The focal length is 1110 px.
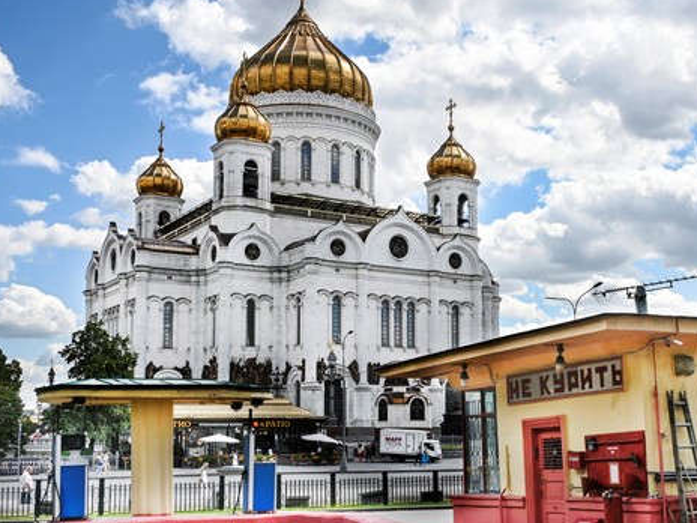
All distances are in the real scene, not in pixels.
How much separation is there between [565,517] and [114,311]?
189ft

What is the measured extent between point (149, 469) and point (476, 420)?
252 inches

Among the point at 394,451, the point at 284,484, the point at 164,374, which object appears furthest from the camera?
the point at 164,374

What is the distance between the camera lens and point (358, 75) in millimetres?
73543

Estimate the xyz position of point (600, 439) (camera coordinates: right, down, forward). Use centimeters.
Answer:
(328, 233, 1437)

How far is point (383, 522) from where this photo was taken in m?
17.8

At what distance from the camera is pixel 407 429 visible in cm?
6043

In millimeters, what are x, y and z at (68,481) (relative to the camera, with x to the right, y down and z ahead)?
(-4832, 3807, 19658)

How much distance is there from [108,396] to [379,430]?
1505 inches

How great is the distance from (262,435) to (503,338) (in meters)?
43.7

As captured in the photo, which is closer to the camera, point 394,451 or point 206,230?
point 394,451

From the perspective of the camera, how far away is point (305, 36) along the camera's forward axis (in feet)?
241

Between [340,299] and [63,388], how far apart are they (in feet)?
148

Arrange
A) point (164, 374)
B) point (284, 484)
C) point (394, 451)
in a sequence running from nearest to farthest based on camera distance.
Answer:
point (284, 484)
point (394, 451)
point (164, 374)

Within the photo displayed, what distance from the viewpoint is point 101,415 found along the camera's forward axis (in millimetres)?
52184

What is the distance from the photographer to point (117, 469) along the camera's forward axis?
2052 inches

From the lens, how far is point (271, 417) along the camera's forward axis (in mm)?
56483

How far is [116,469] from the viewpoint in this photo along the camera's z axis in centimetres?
5203

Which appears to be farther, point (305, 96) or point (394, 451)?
point (305, 96)

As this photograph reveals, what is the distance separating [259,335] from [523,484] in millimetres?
49538

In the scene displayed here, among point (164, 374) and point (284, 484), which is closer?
point (284, 484)

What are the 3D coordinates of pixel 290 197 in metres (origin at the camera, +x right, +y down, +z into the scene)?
(-3.59, -3.98, 69.93)

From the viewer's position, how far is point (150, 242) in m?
66.9
